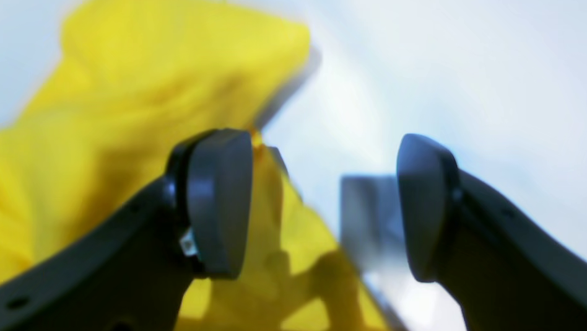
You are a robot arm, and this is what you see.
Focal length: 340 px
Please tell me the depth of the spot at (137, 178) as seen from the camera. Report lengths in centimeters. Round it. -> Depth: 14cm.
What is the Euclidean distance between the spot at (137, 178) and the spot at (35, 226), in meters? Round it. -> Roughly 0.04m.
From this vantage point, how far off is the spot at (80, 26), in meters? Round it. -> Looks like 0.15m.
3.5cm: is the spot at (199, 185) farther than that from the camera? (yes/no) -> Yes.
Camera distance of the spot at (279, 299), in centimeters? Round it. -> Around 13cm.
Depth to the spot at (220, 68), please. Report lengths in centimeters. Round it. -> The spot at (220, 68) sits about 14cm away.
